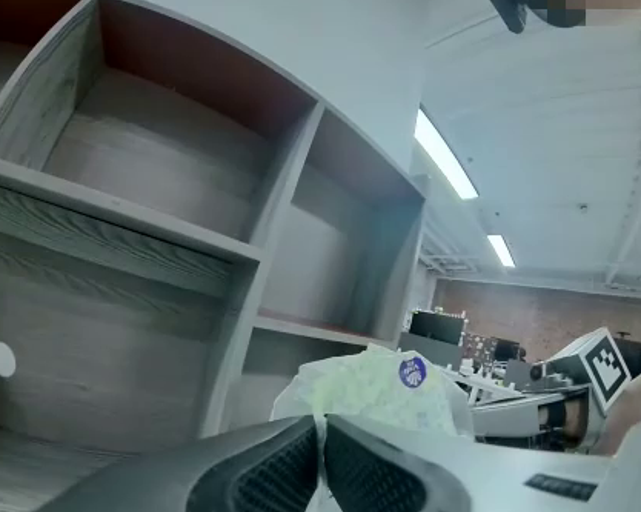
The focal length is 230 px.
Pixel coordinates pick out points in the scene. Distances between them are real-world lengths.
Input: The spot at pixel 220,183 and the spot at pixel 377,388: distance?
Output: Around 13.5 inches.
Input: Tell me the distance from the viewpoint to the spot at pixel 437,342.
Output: Around 89.0 inches.
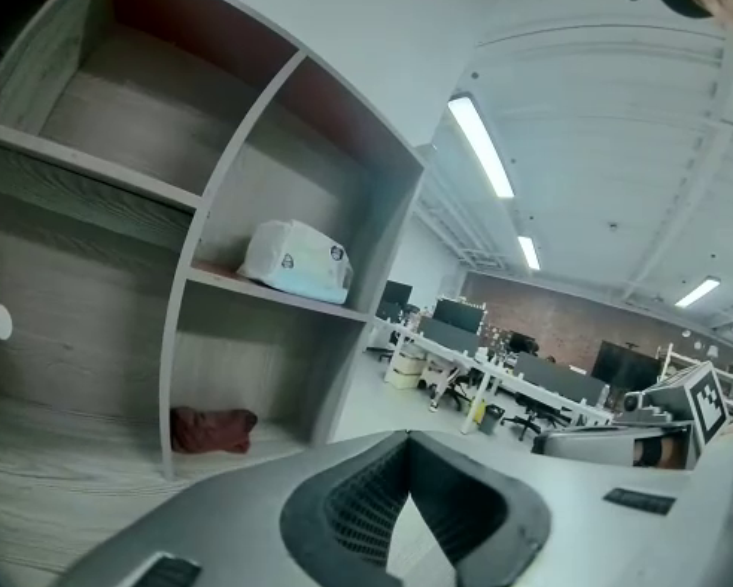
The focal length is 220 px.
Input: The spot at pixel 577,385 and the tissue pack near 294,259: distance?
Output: Around 95.1 inches.
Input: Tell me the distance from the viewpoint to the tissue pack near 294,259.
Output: Around 11.3 inches.
